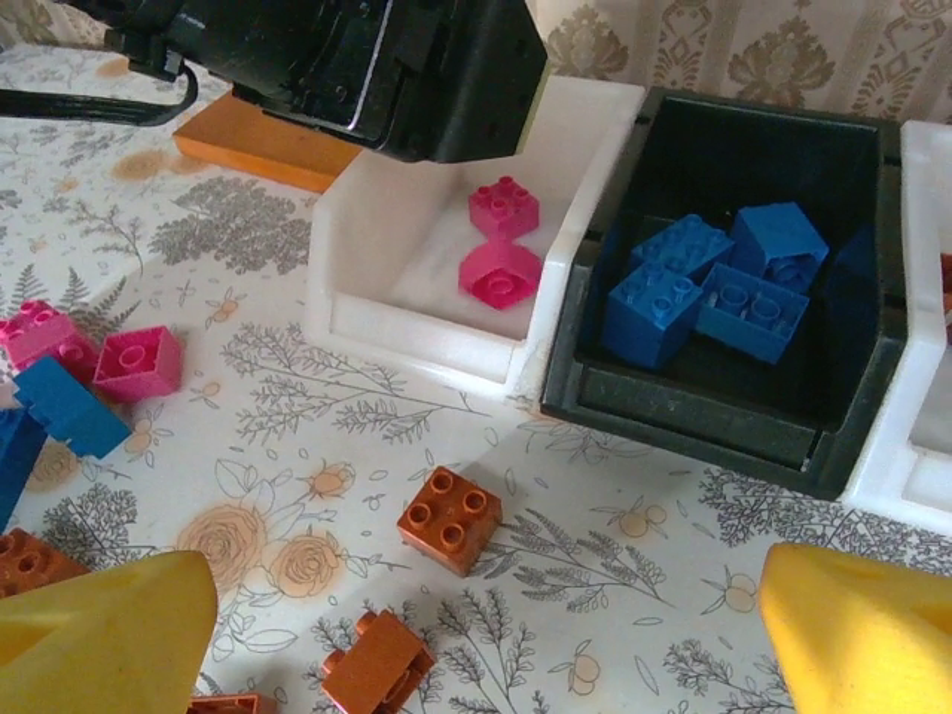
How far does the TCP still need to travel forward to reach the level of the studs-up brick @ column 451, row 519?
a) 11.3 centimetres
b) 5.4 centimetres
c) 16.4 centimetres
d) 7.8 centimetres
a
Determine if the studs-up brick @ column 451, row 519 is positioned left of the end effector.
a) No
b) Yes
b
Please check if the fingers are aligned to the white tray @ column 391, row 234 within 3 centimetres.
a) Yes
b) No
b
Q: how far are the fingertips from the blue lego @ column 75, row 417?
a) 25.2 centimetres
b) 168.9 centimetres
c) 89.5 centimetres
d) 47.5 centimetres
a
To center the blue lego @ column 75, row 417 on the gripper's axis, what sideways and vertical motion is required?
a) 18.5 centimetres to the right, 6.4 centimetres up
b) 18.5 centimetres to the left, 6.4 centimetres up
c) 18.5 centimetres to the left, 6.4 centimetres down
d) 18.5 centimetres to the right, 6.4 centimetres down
c
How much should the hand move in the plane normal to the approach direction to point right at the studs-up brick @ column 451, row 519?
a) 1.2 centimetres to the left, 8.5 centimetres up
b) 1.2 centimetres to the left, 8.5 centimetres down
b
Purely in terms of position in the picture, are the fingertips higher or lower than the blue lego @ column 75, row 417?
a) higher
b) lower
b
